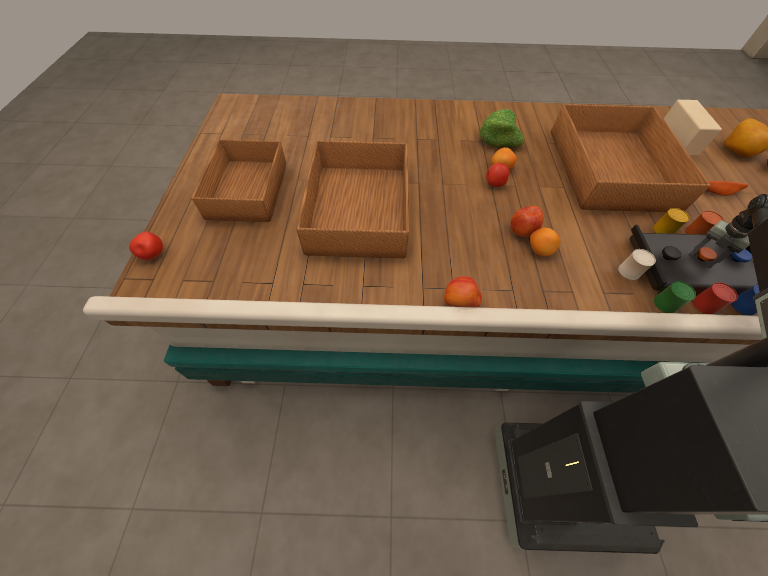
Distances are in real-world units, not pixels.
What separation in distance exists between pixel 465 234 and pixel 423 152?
54.9cm

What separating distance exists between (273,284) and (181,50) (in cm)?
437.6

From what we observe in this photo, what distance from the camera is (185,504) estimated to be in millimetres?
1629

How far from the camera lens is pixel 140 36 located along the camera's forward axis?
4.242 meters

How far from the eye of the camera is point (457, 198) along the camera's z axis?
153.8 cm

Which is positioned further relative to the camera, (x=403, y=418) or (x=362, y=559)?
(x=403, y=418)

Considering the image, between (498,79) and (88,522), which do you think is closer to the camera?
(88,522)

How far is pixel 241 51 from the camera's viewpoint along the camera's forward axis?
4069 millimetres

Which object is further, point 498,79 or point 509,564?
point 498,79

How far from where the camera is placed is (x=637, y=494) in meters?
0.807

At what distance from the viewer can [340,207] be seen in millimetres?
1481

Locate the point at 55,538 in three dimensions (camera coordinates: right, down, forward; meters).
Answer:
(-1.462, 1.115, 1.552)

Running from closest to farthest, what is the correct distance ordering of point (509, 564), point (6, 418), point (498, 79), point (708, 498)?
point (708, 498) → point (509, 564) → point (6, 418) → point (498, 79)

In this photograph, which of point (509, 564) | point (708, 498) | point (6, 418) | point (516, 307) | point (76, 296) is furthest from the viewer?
point (76, 296)

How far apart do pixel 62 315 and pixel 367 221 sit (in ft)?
6.887

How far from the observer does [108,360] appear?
200.4cm

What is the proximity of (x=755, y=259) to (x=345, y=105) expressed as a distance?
72.16 inches

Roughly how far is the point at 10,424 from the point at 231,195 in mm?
1716

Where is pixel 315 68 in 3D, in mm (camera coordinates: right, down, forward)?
(-761, -2439, 3876)

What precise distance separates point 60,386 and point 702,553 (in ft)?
10.776

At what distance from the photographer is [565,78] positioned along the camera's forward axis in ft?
12.572

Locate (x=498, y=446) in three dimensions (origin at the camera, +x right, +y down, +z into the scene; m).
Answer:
(0.559, 0.773, 1.702)

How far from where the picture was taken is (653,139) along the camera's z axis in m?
1.681
